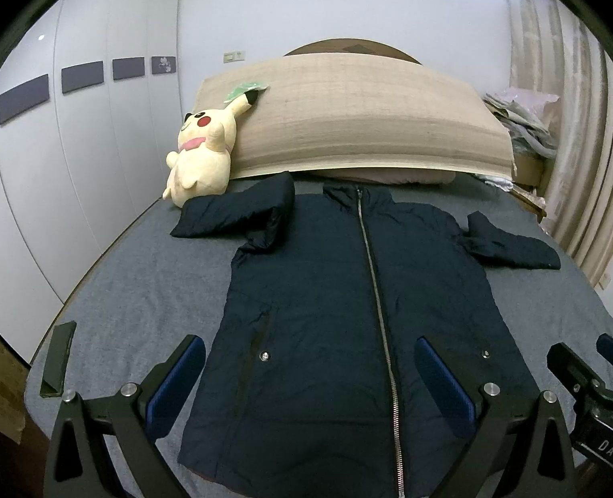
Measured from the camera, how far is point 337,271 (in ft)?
1.341

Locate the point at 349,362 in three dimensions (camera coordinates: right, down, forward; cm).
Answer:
(5.3, 13.8, 27.3)

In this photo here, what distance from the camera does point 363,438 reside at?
0.192 m

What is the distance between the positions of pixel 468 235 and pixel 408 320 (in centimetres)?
30.5

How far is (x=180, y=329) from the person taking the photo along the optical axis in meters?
0.315

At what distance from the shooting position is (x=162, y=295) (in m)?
0.366

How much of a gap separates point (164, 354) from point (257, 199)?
310 millimetres

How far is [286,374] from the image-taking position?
0.262 metres

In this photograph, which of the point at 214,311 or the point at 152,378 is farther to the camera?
the point at 214,311

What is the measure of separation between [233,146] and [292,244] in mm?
402

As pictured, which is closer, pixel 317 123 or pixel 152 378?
pixel 152 378

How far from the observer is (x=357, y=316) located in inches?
13.10

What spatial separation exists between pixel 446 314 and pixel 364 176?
0.533 m

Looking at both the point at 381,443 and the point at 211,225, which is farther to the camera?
the point at 211,225

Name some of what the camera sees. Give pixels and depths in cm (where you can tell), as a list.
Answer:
- tan headboard cushion [360,120]: 61.1 cm
- dark phone-like slab [58,360]
- yellow plush toy [204,152]: 55.3 cm
- grey bed sheet [140,280]: 39.4 cm
- snap stud [264,356]: 28.3 cm
- navy padded jacket [348,312]: 33.9 cm

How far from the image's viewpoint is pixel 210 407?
0.223 metres

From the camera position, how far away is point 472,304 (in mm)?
338

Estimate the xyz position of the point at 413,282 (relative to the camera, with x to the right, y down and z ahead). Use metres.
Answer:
(0.181, 0.054, 0.383)
